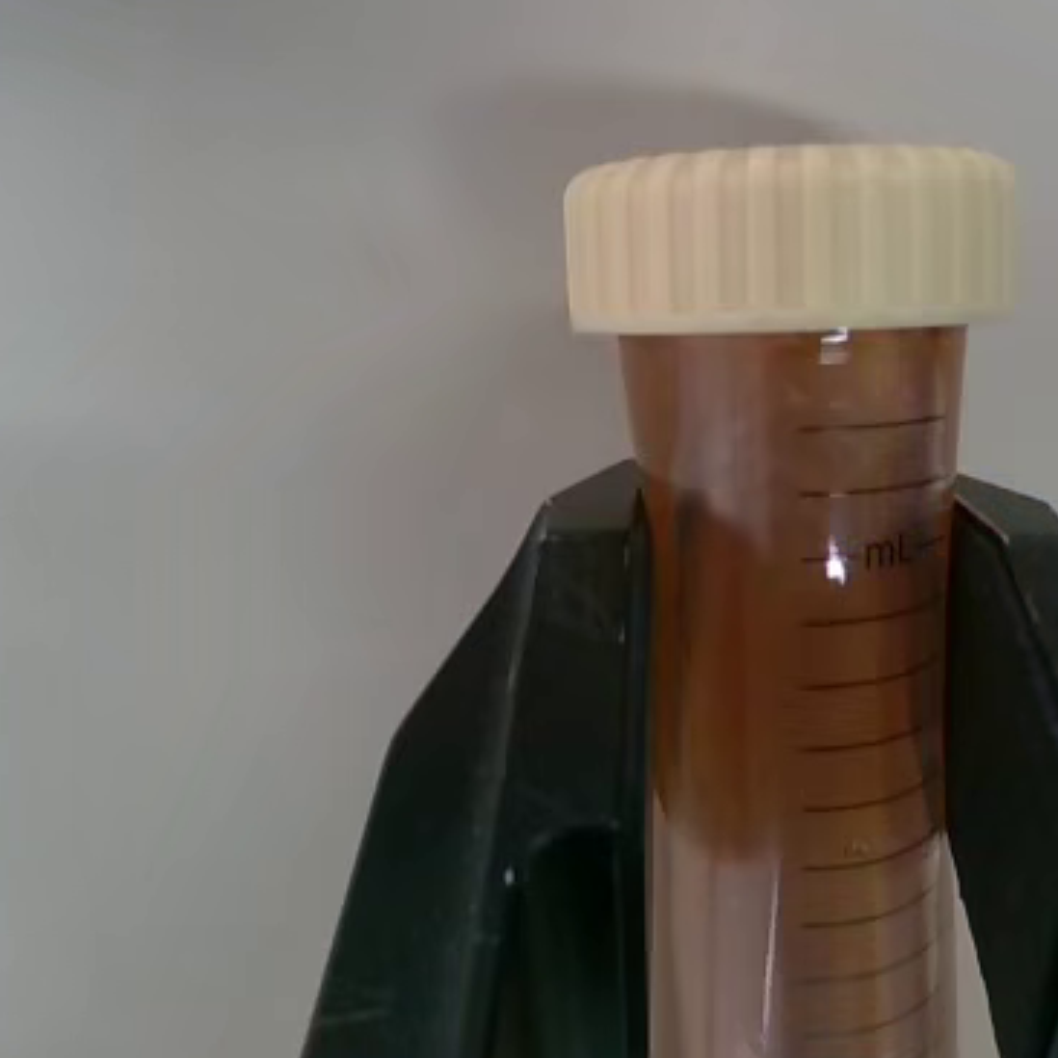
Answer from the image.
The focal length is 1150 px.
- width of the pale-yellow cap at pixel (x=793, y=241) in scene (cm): 1.3
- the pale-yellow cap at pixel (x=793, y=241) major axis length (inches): 1.4
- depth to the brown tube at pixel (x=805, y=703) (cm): 8.4
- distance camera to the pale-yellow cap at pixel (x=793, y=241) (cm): 7.9
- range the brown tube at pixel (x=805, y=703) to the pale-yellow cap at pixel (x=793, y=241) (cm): 3.4
